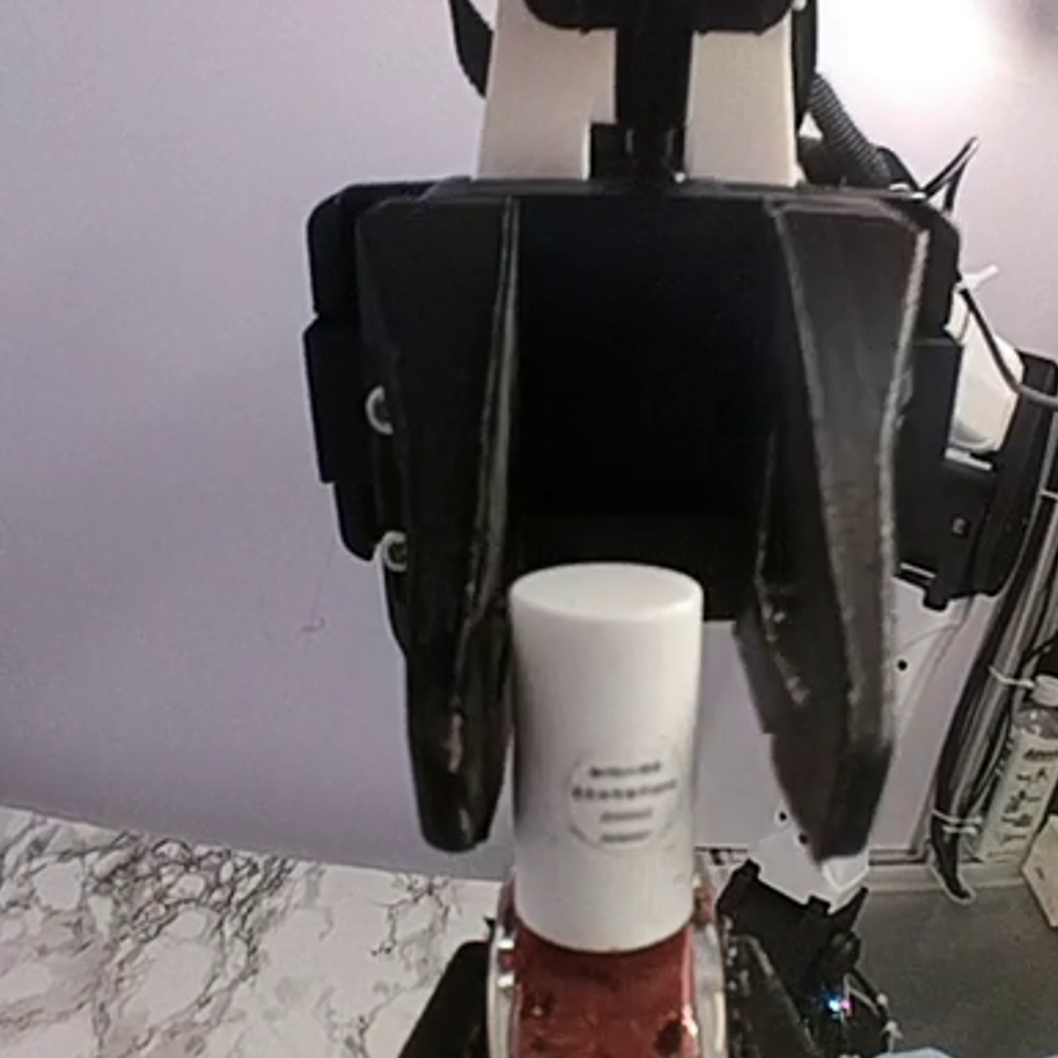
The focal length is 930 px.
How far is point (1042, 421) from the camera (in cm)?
43.0
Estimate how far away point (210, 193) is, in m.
0.567
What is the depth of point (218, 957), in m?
0.527
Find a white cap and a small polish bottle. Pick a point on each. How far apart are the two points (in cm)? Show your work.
White cap: pixel (611, 633), depth ≈ 6.8 cm
Small polish bottle: pixel (603, 1001), depth ≈ 7.0 cm
Offset across the image ≈ 3.2 cm
Depth offset = 7.0 − 6.8 = 0.2 cm
Distance = √(offset across the image² + depth offset²) = √(3.2² + 0.2²) = 3.2 cm
